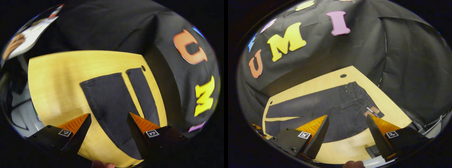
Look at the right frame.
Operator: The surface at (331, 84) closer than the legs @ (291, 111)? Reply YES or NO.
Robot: NO
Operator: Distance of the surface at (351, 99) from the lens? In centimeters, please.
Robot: approximately 36.3 centimeters
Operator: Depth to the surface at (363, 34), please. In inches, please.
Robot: approximately 20.6 inches
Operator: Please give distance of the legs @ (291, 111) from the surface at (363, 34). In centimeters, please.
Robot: approximately 89.0 centimeters
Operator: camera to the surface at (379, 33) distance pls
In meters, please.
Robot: approximately 0.512 meters
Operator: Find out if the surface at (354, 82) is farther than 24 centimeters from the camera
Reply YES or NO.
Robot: YES
